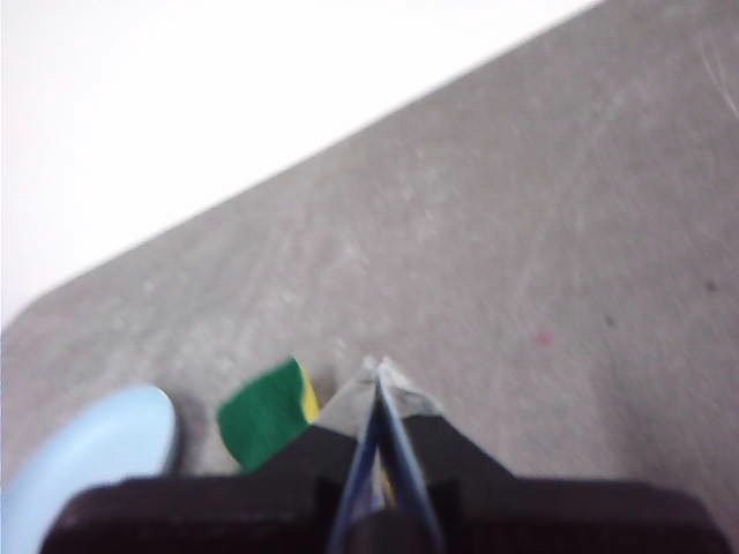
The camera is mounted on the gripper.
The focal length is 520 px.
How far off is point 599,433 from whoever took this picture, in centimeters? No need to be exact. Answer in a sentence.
As far as I can tell, point 599,433 is 25 centimeters from the camera.

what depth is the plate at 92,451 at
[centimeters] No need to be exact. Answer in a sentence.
Seen from the camera, the plate at 92,451 lies at a depth of 46 centimeters.

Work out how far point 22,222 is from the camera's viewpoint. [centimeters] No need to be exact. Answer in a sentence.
In camera coordinates, point 22,222 has a depth of 92 centimeters.

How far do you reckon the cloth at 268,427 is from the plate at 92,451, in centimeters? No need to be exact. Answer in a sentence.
Measured point to point, the cloth at 268,427 and the plate at 92,451 are 24 centimeters apart.

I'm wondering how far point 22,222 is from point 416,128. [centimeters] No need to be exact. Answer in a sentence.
The distance from point 416,128 to point 22,222 is 72 centimeters.

